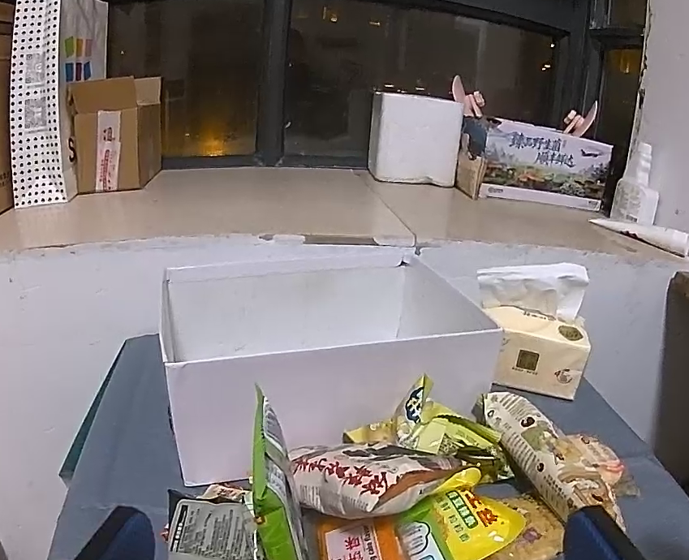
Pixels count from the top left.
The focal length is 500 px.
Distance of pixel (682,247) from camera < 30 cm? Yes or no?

no

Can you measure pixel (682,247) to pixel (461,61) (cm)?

65 cm

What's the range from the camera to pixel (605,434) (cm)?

47 cm

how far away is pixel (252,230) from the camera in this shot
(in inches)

24 in

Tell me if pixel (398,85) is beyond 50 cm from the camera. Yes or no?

yes

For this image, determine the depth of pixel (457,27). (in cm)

105 cm

